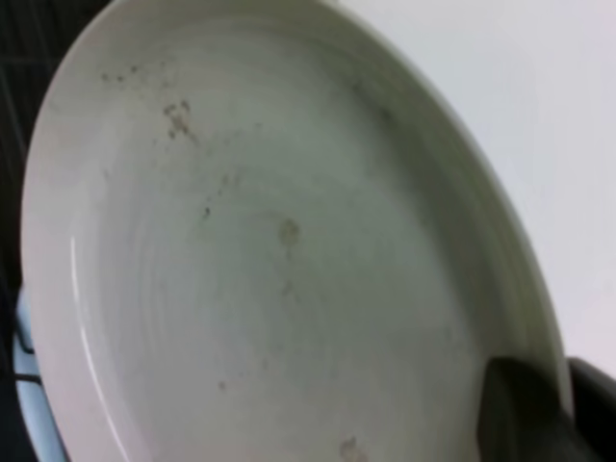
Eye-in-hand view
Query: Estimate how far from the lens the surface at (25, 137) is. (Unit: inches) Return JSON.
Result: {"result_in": 13.3}
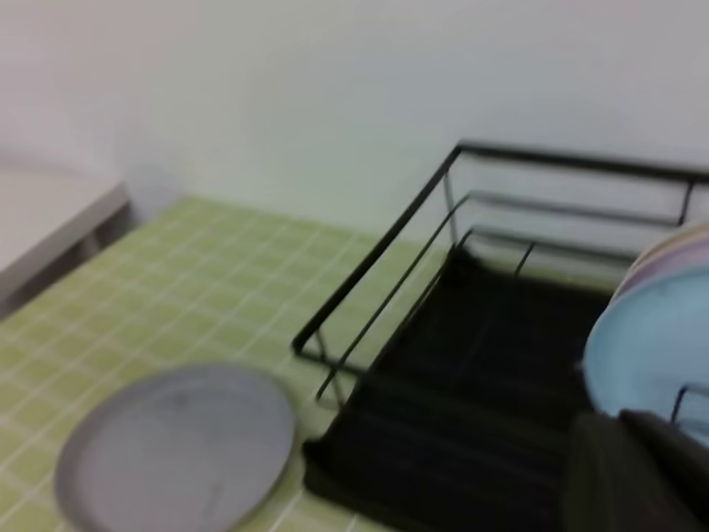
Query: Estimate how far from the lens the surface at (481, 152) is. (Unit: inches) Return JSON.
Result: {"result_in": 23.7}
